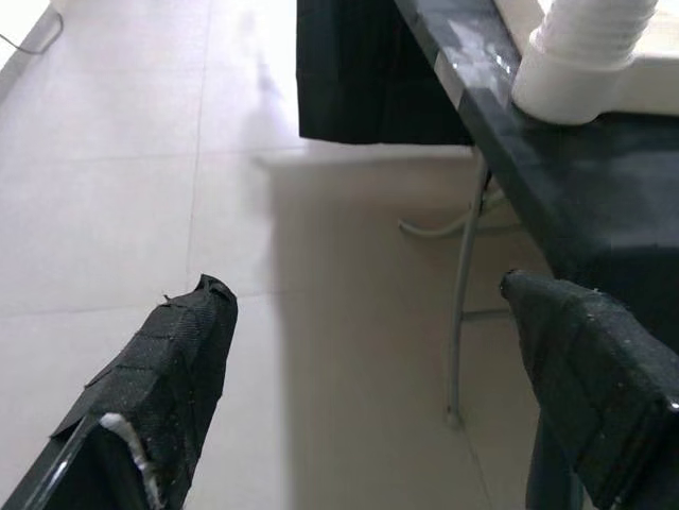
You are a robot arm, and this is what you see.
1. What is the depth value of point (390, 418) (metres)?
Roughly 0.855 m.
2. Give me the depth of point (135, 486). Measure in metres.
Its depth is about 0.063 m.
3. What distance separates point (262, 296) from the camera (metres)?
Point (262, 296) sits about 1.001 m away.
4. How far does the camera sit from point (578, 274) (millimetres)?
About 220 mm.
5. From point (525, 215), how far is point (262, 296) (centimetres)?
~81.4 cm
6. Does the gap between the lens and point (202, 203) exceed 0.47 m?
Yes
